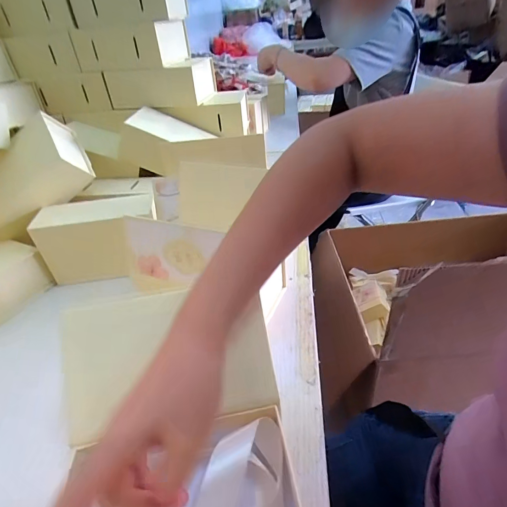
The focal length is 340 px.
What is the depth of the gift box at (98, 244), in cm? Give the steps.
Endpoints: (28, 234), (155, 216)
Physical size ≈ 18.4 cm
Apparent size = √((155 − 28)² + (234 − 216)²) = 128 px
Distance = focal length × physical size ÷ apparent size = 340 × 18.4 ÷ 128 = 48.9 cm
